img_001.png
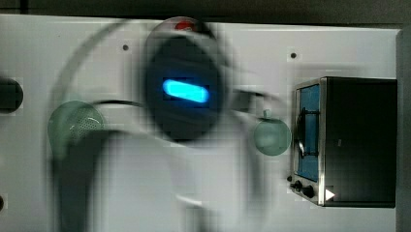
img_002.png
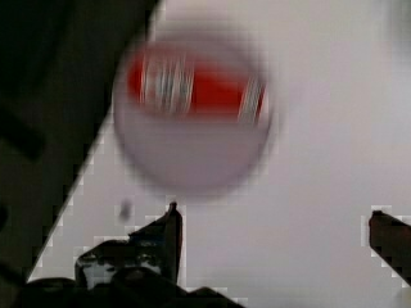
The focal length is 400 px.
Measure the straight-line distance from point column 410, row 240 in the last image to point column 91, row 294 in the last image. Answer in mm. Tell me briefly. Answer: Looks like 111 mm.
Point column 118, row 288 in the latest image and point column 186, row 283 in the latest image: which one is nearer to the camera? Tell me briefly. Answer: Closer: point column 118, row 288 in the latest image
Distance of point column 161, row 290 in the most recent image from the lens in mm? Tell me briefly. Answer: 96 mm from the camera.
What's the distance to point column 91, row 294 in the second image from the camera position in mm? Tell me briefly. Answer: Approximately 98 mm.
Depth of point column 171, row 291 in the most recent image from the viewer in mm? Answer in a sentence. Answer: I'd estimate 95 mm.
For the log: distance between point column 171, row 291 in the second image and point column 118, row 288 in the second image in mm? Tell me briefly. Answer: Around 14 mm.
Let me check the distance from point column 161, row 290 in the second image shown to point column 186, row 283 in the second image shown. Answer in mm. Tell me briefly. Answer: Somewhere around 412 mm.
